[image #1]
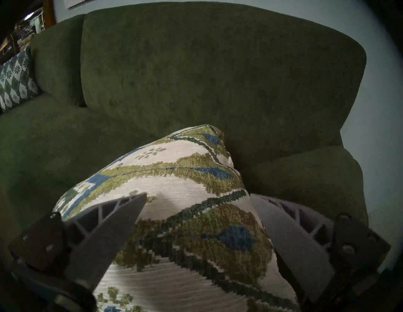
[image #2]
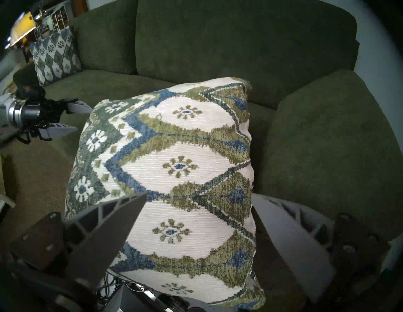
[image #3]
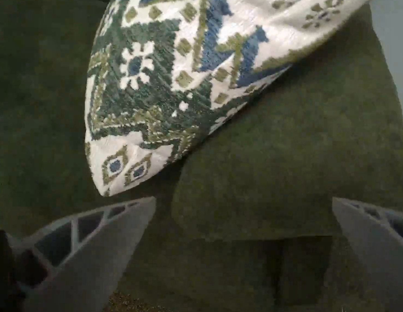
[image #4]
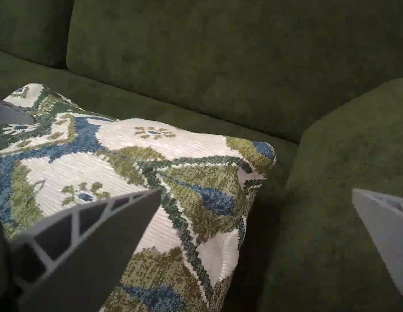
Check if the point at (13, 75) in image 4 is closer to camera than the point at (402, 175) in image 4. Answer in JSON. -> {"estimate": false}
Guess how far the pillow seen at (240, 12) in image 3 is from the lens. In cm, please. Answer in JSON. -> {"estimate_cm": 20.3}
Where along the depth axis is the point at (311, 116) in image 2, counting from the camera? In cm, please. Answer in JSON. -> {"estimate_cm": 30.2}
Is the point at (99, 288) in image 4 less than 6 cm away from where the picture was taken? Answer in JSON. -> {"estimate": false}
